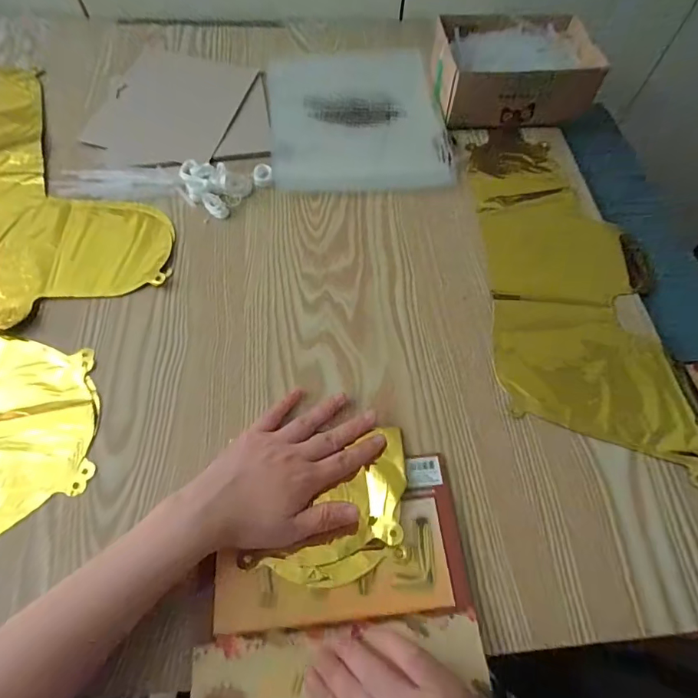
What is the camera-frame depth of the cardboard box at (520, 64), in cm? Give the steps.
Edges: (431, 67), (610, 67)
Actual size parallel to the image plane ≈ 22.7 cm
Apparent size = 610 - 431 = 179 px
Focal length ≈ 440 px
Depth = focal length * actual size / apparent size = 440 * 22.7 / 179 = 55.8 cm
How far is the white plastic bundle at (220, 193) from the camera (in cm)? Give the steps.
Edges: (182, 164), (248, 195)
Actual size parallel to the image plane ≈ 8.1 cm
Apparent size = sqrt((248 - 182)^2 + (195 - 164)^2) = 73 px
Depth = focal length * actual size / apparent size = 440 * 8.1 / 73 = 48.8 cm
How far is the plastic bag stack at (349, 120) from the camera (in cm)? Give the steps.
Edges: (270, 132), (447, 133)
Actual size parallel to the image plane ≈ 22.2 cm
Apparent size = sqrt((447 - 270)^2 + (133 - 132)^2) = 177 px
Depth = focal length * actual size / apparent size = 440 * 22.2 / 177 = 55.2 cm
